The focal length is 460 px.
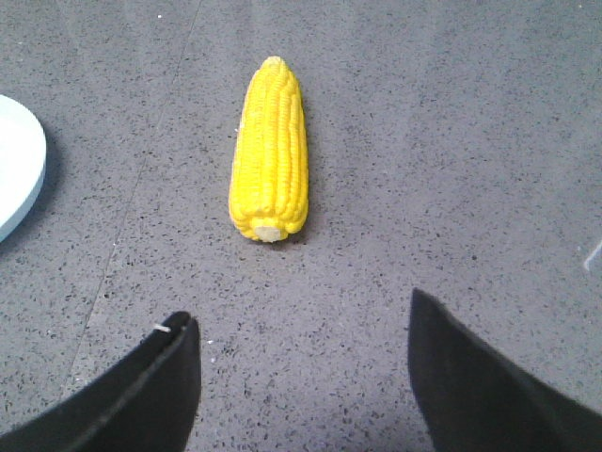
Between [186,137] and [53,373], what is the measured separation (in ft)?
0.64

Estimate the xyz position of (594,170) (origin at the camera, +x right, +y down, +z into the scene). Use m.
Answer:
(0.229, -0.034, 0.361)

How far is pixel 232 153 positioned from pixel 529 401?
1.021 ft

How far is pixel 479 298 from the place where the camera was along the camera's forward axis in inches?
11.36

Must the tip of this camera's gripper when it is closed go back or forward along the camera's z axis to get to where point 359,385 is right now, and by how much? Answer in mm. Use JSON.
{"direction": "forward", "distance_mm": 137}

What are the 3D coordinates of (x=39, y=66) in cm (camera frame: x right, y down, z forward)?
(-23.2, -13.3, 41.9)

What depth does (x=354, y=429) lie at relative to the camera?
240mm

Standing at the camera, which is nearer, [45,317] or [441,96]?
[45,317]

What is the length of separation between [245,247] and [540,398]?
0.24 metres

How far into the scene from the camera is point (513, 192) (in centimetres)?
34.4

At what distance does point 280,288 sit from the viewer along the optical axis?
288 mm

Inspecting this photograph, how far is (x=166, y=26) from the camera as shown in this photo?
0.47m

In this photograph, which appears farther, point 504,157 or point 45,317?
point 504,157

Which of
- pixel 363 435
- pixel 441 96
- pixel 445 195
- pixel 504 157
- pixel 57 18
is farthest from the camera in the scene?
pixel 57 18

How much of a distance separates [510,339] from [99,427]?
0.851ft

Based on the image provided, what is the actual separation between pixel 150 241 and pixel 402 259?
167mm

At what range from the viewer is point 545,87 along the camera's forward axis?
0.43 meters

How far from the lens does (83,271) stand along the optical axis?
29.1cm

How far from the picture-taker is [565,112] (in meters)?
0.40

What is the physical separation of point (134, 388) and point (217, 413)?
7.06 inches

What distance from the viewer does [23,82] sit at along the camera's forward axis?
40.5 cm

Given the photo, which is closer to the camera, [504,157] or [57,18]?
[504,157]

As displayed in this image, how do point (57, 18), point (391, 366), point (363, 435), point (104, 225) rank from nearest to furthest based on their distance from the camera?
point (363, 435)
point (391, 366)
point (104, 225)
point (57, 18)

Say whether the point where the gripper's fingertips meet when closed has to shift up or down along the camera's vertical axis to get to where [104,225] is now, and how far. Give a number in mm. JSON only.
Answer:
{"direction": "up", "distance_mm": 25}

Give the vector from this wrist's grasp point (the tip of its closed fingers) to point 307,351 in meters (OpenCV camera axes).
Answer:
(0.002, 0.046, 0.148)

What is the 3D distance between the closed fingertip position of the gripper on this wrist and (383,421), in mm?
153

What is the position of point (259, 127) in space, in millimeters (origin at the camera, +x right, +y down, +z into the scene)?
(-26, -59, 314)
